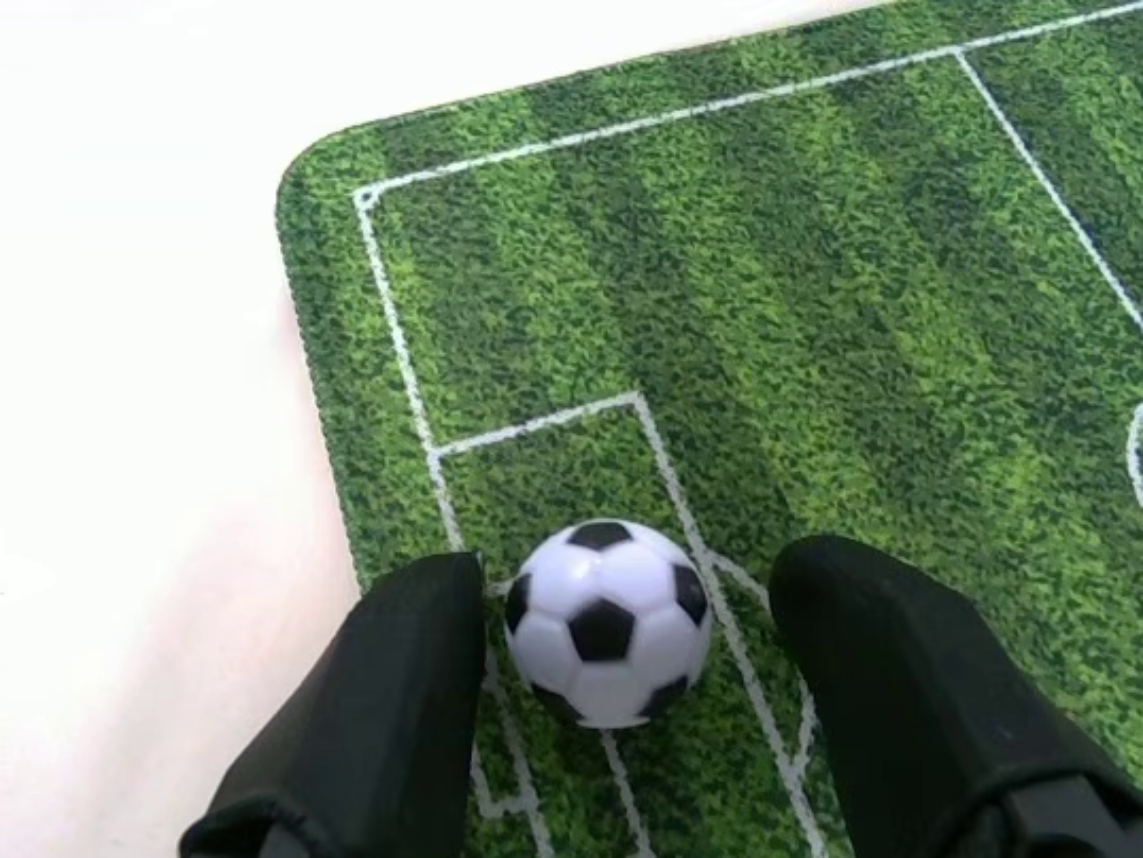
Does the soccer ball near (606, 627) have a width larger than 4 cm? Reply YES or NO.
NO.
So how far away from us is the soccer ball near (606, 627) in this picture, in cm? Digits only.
8.8
